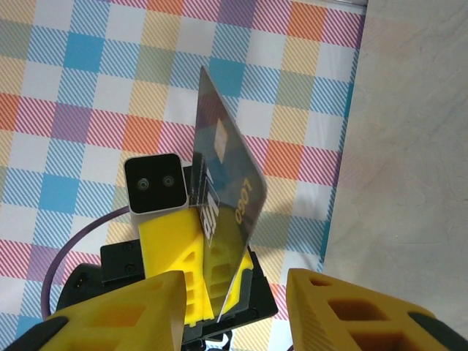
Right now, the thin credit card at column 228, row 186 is 0.03 m from the gripper tips.
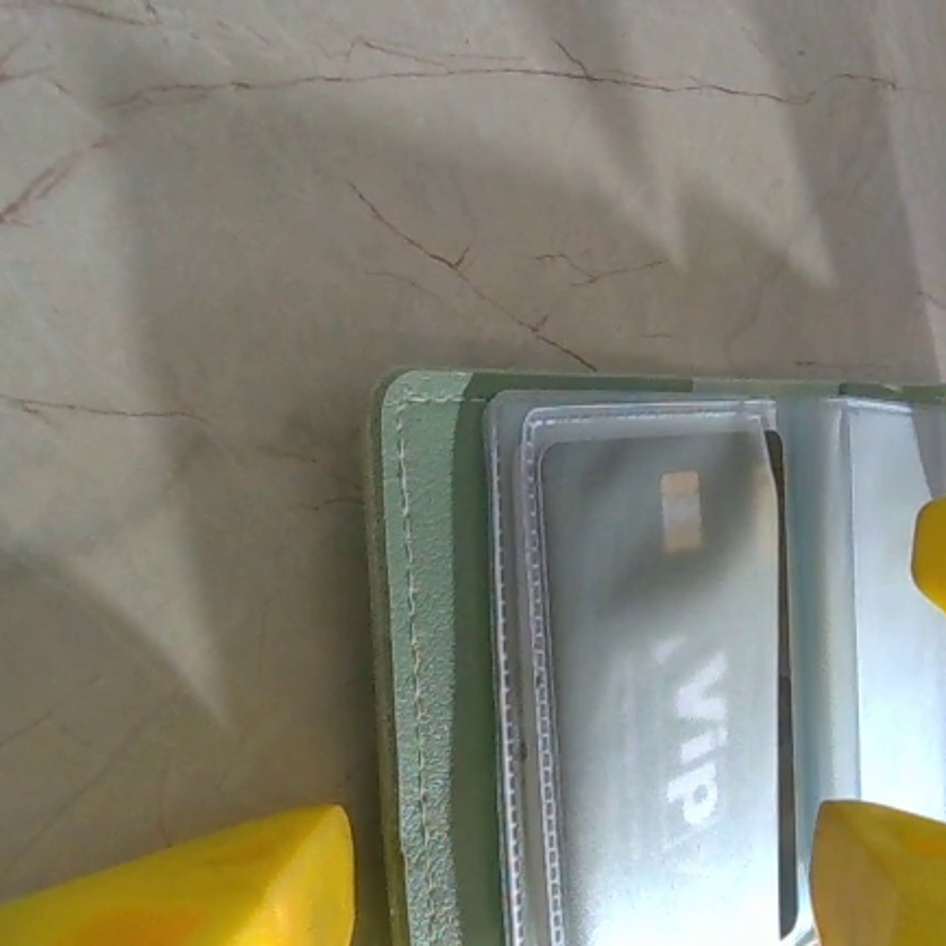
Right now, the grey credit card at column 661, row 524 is 0.05 m from the gripper tips.
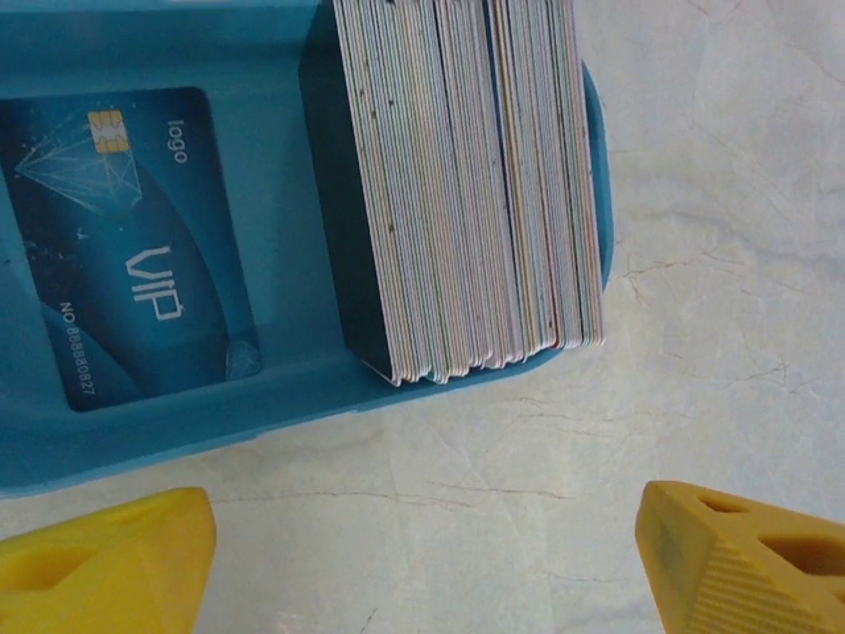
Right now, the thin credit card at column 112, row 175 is 0.12 m from the gripper tips.
